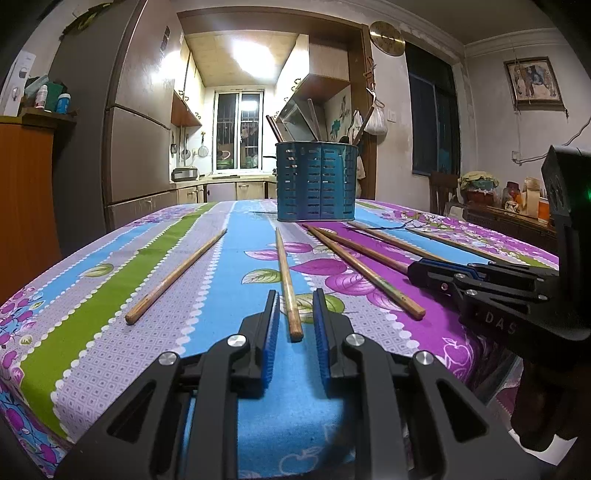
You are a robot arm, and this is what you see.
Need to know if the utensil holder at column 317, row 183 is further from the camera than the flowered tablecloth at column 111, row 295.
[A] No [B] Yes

B

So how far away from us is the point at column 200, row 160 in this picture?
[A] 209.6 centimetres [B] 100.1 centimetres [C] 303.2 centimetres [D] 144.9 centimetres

C

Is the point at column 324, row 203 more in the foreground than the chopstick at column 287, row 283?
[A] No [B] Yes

A

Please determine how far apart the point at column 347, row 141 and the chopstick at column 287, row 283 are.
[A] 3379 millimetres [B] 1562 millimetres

B

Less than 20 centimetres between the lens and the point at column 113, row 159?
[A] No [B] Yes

A

